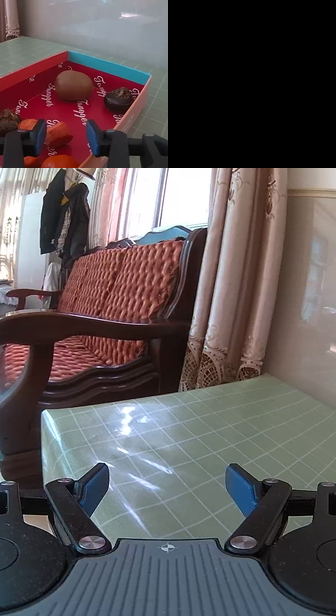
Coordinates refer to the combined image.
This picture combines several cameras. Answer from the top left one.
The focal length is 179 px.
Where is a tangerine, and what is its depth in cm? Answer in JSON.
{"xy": [59, 164], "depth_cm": 14.2}
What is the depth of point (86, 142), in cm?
21.0
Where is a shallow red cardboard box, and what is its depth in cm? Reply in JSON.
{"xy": [68, 110], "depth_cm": 26.7}
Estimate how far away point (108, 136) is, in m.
0.094
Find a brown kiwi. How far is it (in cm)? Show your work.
Pixel: (74, 85)
Opposite edges: (54, 85), (93, 85)
Size in the image = 93 - 54 = 39 px
Real size ~ 6.0 cm
Distance = focal length * real size / size in the image = 179 * 6.0 / 39 = 27.5 cm
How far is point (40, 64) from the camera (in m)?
0.291
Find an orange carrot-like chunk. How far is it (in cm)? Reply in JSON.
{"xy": [59, 134], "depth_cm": 19.3}
